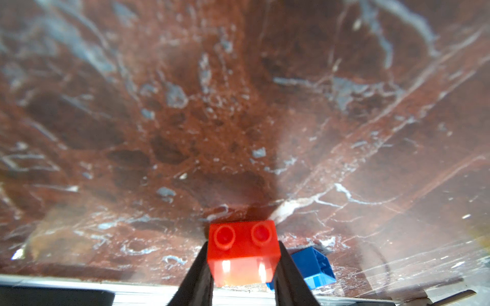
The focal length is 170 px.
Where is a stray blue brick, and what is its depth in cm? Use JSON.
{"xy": [312, 263], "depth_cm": 11.3}
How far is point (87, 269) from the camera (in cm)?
9.9
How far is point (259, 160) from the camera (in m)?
0.061
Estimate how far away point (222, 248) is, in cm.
7.3
